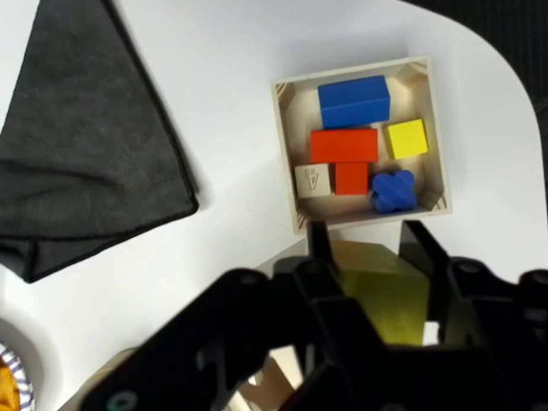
Measured across, the small yellow cube comes to three centimetres.
